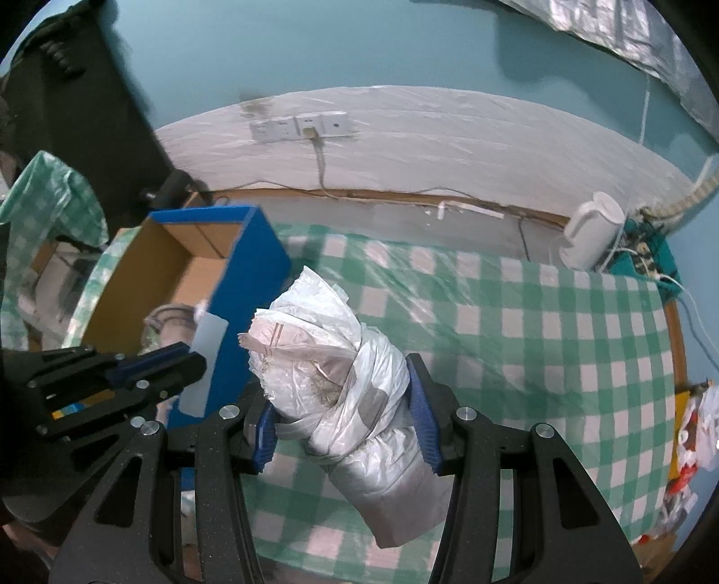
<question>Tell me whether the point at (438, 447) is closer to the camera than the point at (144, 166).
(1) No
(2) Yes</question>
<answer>2</answer>
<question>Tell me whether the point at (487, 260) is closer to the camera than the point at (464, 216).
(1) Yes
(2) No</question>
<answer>1</answer>
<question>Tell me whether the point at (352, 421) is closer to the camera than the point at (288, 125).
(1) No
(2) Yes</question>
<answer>2</answer>
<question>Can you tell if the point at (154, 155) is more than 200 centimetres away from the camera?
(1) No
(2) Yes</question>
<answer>1</answer>
